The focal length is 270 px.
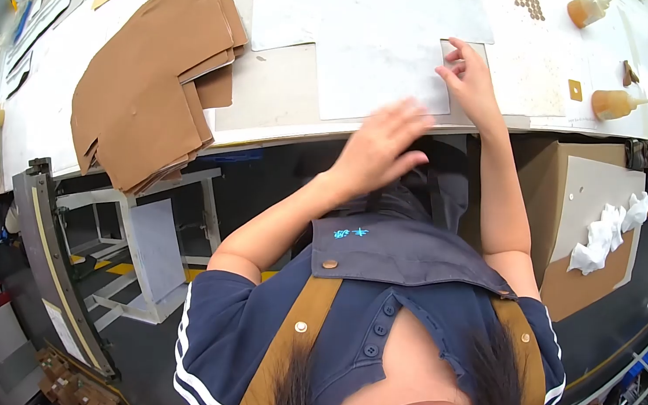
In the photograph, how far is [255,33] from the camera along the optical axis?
1.250ft

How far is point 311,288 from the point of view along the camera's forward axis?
24.1cm

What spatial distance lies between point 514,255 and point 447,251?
0.14m

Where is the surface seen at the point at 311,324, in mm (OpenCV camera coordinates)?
(-11, 103, 212)

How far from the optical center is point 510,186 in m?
0.31

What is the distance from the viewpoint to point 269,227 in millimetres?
389

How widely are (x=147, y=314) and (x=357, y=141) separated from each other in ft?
2.50

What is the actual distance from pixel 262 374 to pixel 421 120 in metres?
0.34

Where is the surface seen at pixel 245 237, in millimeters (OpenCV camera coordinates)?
(-117, 53, 388)

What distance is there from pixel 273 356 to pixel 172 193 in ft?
2.50

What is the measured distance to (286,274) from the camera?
26.7cm

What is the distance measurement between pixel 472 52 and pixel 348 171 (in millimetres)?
247

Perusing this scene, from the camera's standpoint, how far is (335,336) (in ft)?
0.67

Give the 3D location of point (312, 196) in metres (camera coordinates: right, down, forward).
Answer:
(-0.016, -0.008, 0.377)

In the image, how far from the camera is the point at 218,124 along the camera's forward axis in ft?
1.36

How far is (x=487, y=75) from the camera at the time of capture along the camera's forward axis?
291 millimetres

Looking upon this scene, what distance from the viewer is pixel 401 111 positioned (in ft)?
1.11

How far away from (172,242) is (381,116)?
29.47 inches
